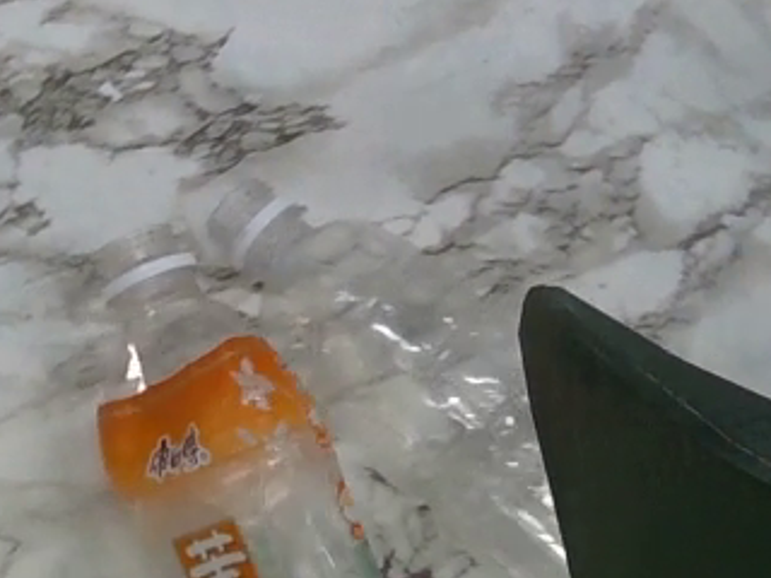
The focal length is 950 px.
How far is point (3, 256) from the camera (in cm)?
31.6
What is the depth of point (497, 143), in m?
0.402
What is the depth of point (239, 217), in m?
0.323
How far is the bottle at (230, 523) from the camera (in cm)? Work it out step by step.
Actual span ≈ 5.6 cm
Opposite edges: (149, 558), (340, 477)
Apparent span = √((340 − 149)² + (558 − 477)²) = 207 px
Distance from the camera = focal length × actual span ÷ apparent span = 950 × 5.6 ÷ 207 = 25.7 cm
